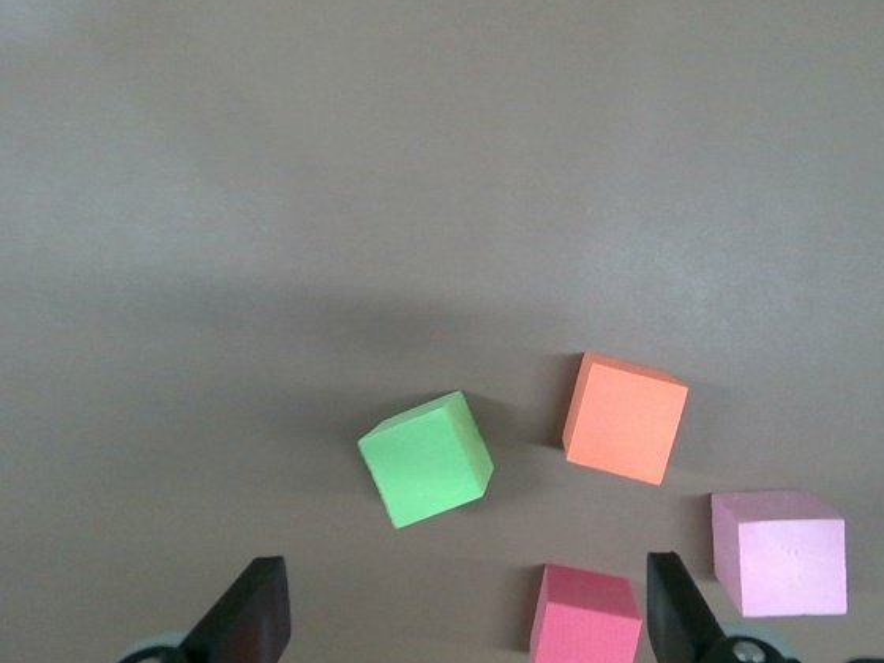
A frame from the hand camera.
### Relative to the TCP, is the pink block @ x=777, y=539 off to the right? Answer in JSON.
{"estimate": true}

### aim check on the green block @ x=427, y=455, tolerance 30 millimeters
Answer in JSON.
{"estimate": false}

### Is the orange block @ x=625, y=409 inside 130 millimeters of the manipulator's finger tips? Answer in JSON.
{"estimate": false}

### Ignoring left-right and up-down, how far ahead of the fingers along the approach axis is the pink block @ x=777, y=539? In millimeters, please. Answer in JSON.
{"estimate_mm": 189}

